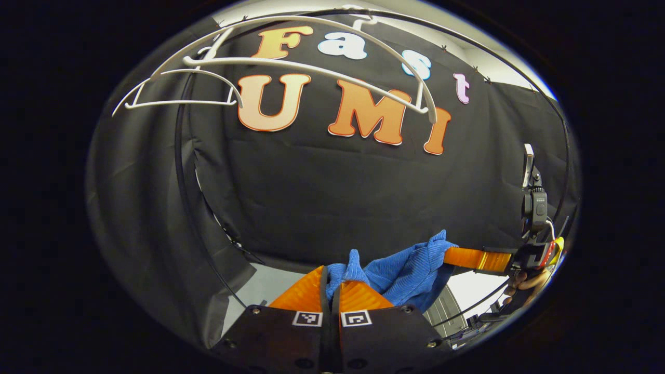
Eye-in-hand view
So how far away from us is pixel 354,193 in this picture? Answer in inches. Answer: 33.0in
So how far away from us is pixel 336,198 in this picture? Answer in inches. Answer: 33.3in
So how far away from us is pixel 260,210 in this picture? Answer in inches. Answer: 33.9in
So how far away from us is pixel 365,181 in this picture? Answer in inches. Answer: 31.8in
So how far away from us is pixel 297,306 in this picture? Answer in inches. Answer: 3.0in
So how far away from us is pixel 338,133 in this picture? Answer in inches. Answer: 26.9in
